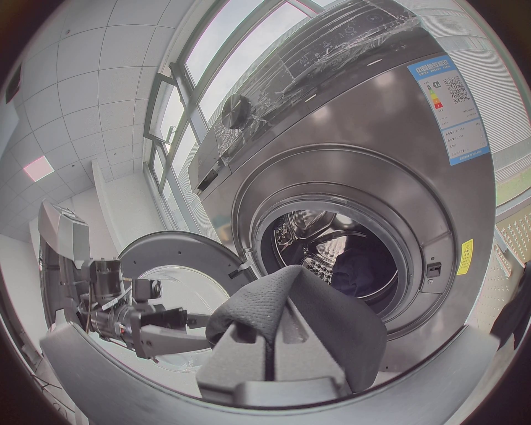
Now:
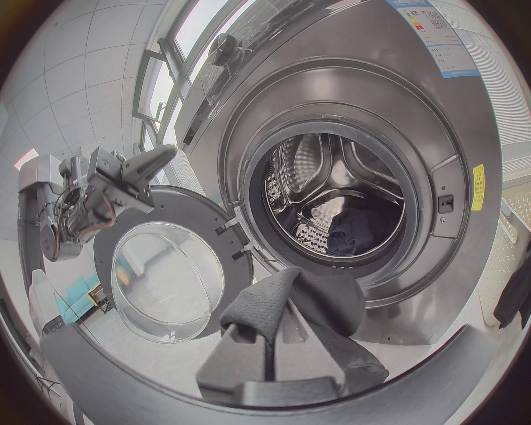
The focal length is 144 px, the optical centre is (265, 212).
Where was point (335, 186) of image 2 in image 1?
[340, 226]
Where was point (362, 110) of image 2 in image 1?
[366, 194]
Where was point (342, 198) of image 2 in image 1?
[346, 237]
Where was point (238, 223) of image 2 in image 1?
[249, 267]
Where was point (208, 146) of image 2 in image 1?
[222, 198]
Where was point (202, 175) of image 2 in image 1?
[215, 220]
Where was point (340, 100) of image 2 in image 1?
[347, 183]
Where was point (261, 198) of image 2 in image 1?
[271, 246]
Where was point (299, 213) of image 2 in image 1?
[305, 248]
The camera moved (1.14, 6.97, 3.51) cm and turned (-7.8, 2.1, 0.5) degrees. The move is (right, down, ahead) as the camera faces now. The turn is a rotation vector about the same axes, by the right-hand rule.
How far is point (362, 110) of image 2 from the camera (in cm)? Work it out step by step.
Same point in image 1: (366, 194)
Lens distortion: too large to triangulate
Depth by eye ~ 12.0 cm
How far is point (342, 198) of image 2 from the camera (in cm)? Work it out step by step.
Same point in image 1: (346, 237)
Lens distortion: too large to triangulate
Depth by eye ~ 45.5 cm
